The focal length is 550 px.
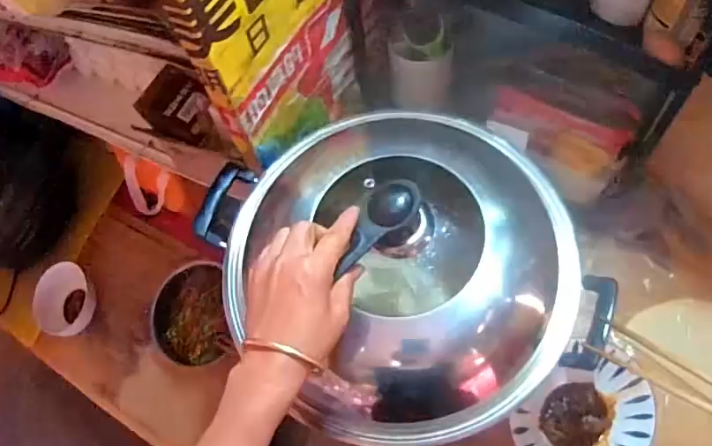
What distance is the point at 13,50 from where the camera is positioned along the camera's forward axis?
34.00 inches

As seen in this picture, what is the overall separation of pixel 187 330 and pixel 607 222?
74.9cm

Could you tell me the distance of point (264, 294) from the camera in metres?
0.383

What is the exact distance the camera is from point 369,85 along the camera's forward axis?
0.784m

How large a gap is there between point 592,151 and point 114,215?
39.98 inches

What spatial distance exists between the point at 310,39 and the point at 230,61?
14.8 centimetres

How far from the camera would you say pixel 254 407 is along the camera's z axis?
33.9cm

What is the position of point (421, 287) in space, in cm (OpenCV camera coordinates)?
(7.6, 7.5, 63.0)

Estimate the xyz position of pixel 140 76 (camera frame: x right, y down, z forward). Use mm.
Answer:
(-402, -275, 924)

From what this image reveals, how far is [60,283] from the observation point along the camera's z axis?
1.044 meters

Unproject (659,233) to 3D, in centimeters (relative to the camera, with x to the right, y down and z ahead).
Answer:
(45.8, 0.6, 73.7)

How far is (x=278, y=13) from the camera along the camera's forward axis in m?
0.529

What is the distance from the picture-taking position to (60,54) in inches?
34.73

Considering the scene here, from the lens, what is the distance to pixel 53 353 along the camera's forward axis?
106.5 centimetres

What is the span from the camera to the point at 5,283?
1.158 m
